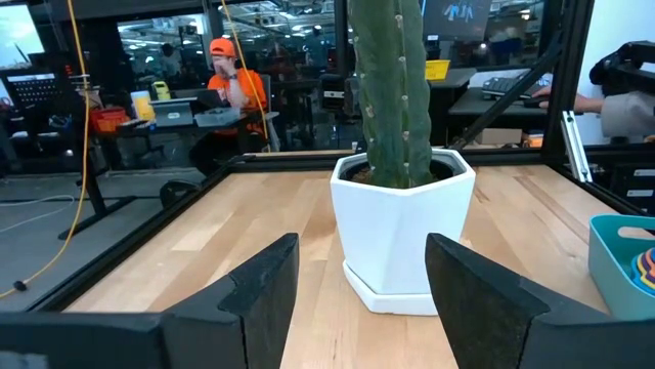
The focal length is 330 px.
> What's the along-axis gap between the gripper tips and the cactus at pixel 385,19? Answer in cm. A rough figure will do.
20 centimetres.
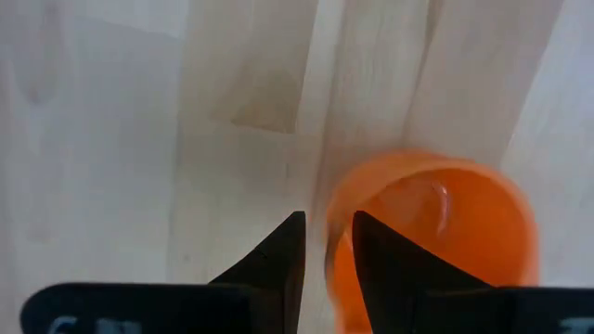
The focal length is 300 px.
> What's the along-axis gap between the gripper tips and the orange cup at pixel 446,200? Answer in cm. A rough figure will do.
2 centimetres.
